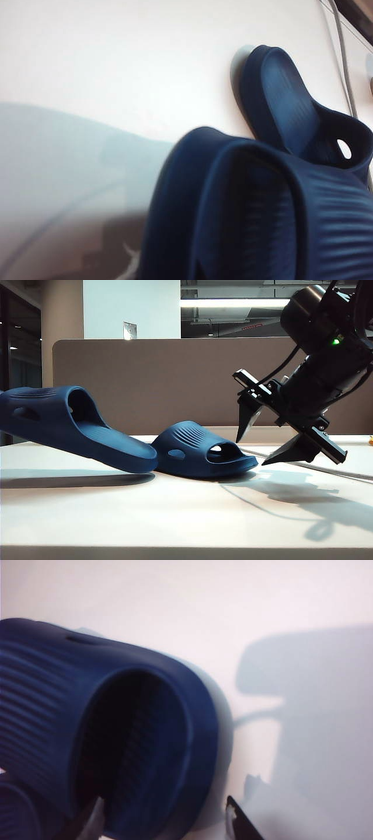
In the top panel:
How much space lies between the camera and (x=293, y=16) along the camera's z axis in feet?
1.37

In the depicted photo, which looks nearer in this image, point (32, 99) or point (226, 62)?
point (32, 99)

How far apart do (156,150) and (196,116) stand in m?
0.06

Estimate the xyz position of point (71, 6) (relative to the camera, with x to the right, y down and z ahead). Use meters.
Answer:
(-0.077, -0.090, 0.211)

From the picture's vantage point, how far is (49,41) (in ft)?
0.65

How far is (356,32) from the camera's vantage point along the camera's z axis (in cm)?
57.0

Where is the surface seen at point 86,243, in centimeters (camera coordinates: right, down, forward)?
(-6.4, 6.7, 19.7)

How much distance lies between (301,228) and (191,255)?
0.04m

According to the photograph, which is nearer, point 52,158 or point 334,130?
point 52,158

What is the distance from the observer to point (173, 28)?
0.889 feet

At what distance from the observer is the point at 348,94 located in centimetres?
50.6

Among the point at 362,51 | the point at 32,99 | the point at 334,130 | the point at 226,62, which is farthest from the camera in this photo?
the point at 362,51

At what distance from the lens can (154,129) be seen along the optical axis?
243 mm

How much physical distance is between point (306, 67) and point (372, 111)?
9.67 inches

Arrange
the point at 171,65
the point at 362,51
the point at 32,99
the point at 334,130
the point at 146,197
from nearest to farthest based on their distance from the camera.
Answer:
the point at 32,99 → the point at 146,197 → the point at 171,65 → the point at 334,130 → the point at 362,51

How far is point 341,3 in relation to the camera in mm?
539

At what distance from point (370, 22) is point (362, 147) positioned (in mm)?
434

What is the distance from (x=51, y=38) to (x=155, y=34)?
8.6cm

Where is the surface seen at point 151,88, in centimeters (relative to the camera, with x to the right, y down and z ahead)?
(-2.8, -4.1, 24.7)

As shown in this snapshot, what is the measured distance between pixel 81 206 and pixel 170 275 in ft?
0.41

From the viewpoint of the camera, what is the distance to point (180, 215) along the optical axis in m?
0.10

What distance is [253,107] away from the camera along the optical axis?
1.014ft
